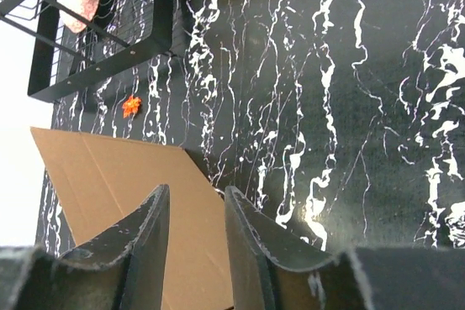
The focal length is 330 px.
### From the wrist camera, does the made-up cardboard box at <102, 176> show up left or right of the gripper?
left

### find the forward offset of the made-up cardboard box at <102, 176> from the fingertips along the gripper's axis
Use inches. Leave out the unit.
5.2

